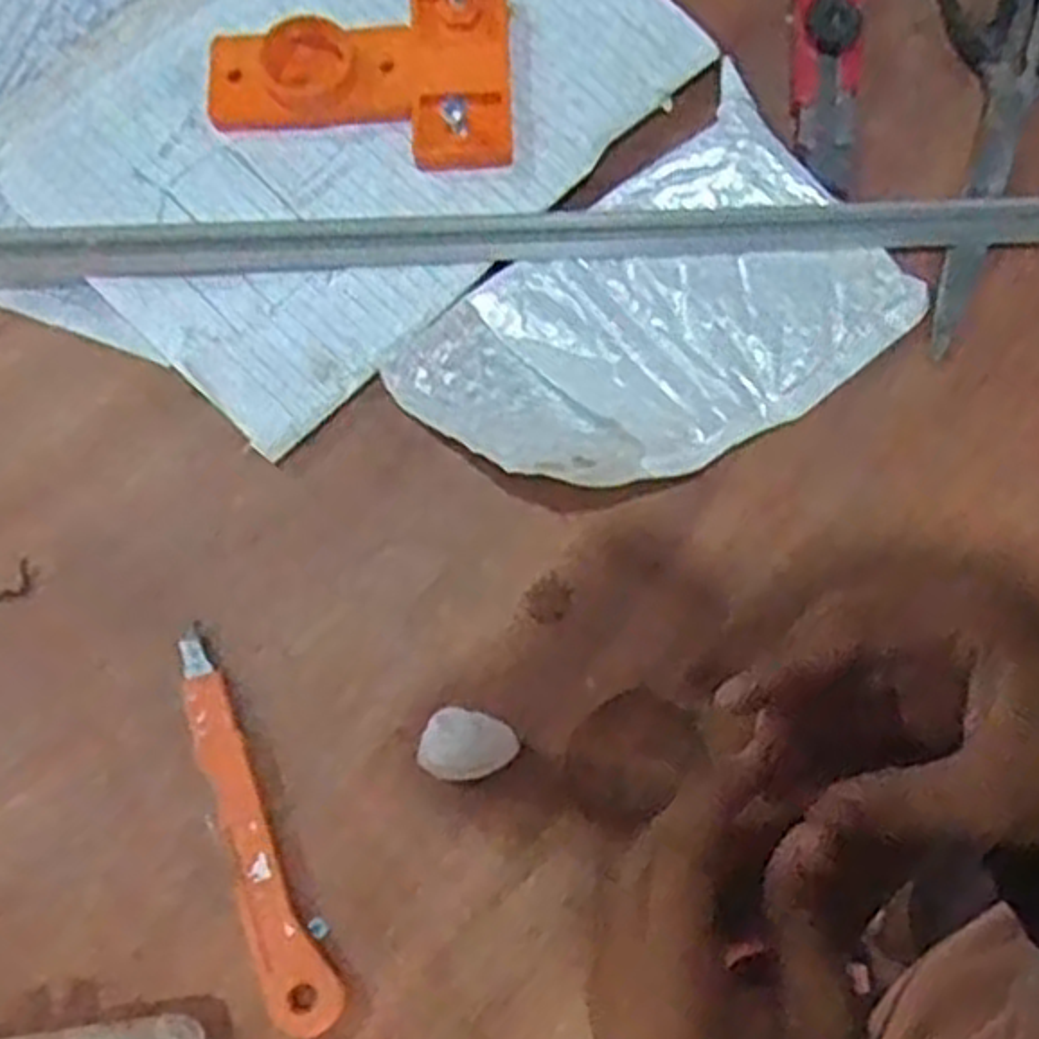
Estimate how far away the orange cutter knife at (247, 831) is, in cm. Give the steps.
Edge pixels: (177, 643), (325, 1032)
True size parallel to the image plane ≈ 14.2 cm
Size in the image = √((325 − 177)² + (1032 − 643)²) = 416 px
Focal length ≈ 1170 px
Distance = focal length × true size / size in the image = 1170 × 14.2 / 416 = 39.9 cm
